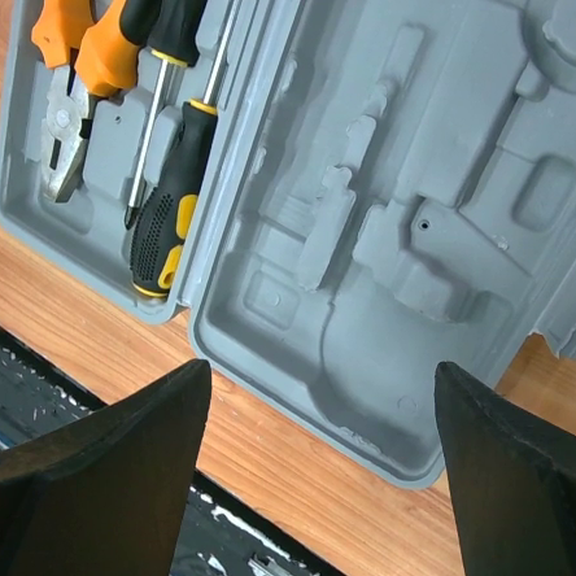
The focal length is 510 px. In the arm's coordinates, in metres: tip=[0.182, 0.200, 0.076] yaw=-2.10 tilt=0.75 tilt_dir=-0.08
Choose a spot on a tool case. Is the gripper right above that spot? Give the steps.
Tool case: at (419, 162)
Spot straight below the gripper: (381, 329)
Error right in the image ≈ 0.016 m
Error up in the image ≈ 0.063 m
Image right, in the arm's axes = (cos(yaw), sin(yaw)) = (cos(-2.10), sin(-2.10)) = (-0.505, -0.863)
Image up, in the arm's axes = (-sin(yaw), cos(yaw)) = (0.863, -0.505)
Move = error right × image right + error up × image up = 0.016 × (-0.505, -0.863) + 0.063 × (0.863, -0.505) = (0.046, -0.046) m
Target = tip + move = (0.182, 0.200) + (0.046, -0.046) = (0.228, 0.154) m
Length of the move = √(0.046² + (-0.046)²) = 0.065 m
Lined up (within 0.02 m)? 0.065 ≥ 0.02, so no
